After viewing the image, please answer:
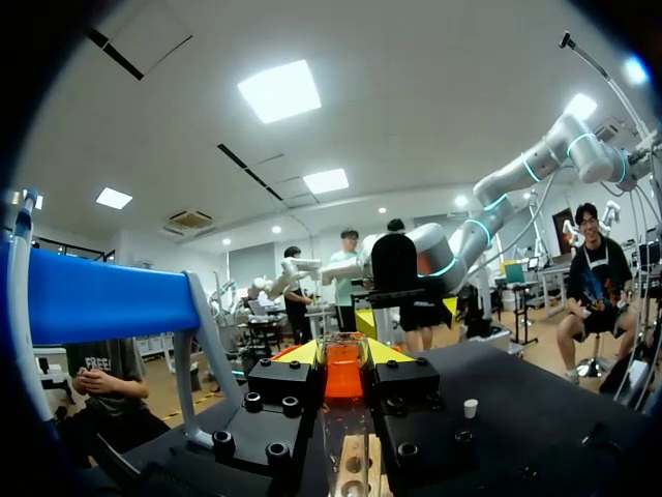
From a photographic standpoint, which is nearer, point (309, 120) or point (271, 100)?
point (271, 100)

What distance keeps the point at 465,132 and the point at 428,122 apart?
0.596m

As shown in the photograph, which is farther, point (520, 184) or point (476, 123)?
point (476, 123)

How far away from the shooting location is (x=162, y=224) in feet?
10.538

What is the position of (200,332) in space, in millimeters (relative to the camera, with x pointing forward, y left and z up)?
(209, 167, -86)

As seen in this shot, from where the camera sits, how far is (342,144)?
7.741 ft

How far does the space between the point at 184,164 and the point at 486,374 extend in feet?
9.978

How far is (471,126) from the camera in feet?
6.592

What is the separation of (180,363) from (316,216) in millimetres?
4281

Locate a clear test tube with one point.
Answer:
(347, 415)

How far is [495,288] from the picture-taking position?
2164mm

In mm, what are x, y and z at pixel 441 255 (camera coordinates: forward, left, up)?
(445, -216, 9)

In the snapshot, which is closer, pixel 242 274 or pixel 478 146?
pixel 478 146

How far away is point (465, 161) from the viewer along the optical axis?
2823 mm

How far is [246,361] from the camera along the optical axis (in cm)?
214.0

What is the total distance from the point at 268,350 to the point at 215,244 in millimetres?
3844

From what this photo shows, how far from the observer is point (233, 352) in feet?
7.602

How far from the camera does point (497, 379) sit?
0.307m
